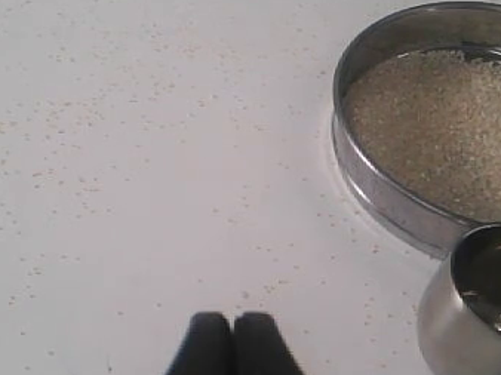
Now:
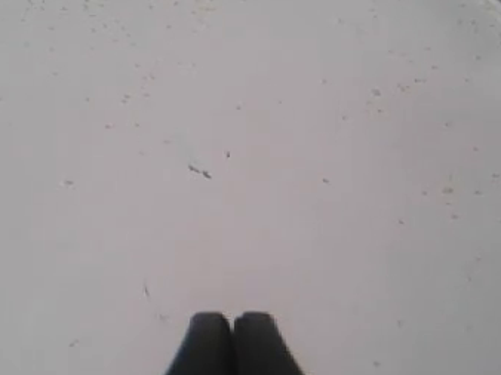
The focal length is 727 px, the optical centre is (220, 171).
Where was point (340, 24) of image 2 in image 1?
[214, 214]
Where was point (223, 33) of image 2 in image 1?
[106, 221]
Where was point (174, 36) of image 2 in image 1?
[59, 223]
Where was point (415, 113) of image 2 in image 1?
[278, 319]
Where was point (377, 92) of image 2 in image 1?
[245, 295]
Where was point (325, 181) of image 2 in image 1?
out of view
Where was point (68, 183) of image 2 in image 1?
out of view
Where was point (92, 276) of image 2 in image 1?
out of view
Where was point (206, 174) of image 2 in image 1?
out of view
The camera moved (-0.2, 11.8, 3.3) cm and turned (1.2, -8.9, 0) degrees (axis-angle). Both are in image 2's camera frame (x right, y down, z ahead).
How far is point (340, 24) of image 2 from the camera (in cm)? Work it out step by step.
In image 1: (214, 214)
Lens distortion: small
Without the rotation = (214, 214) rotated by (-1.2, 8.9, 0) degrees = (328, 230)
Shift in y = 230 - 24 = 206 px
Pixels from centre = 230 - 171 = 59 px
Depth = (focal length * move down - pixels from centre * move ahead) / shift = (727 * 11.8 - 59 * 3.3) / 206 = (8578.6 - 194.7) / 206 = 8383.9 / 206 = 40.7 cm
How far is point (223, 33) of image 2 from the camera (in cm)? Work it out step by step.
In image 1: (106, 221)
Lens distortion: small
Without the rotation = (106, 221) rotated by (-1.2, 8.9, 0) degrees = (220, 236)
Shift in y = 236 - 33 = 203 px
Pixels from centre = 236 - 171 = 65 px
Depth = (focal length * move down - pixels from centre * move ahead) / shift = (727 * 11.8 - 65 * 3.3) / 203 = (8578.6 - 214.5) / 203 = 8364.1 / 203 = 41.2 cm
